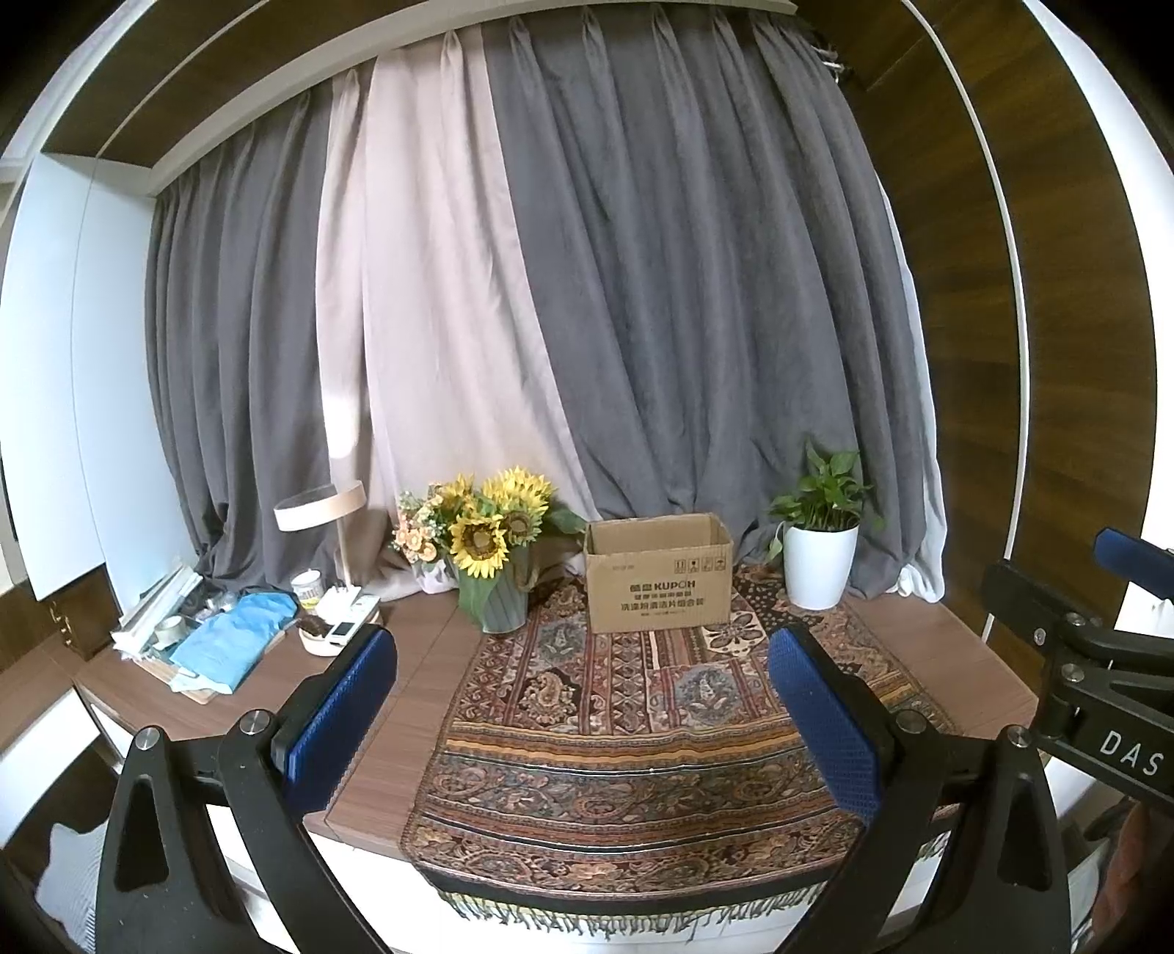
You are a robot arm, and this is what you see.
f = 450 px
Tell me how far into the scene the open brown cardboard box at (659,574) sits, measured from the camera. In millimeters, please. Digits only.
677
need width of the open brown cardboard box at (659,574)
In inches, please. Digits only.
9.0
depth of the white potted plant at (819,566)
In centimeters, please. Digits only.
66.6
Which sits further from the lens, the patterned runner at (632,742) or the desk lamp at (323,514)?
desk lamp
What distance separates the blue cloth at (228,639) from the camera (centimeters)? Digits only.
65.5
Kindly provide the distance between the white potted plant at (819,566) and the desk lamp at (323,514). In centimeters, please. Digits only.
81.0
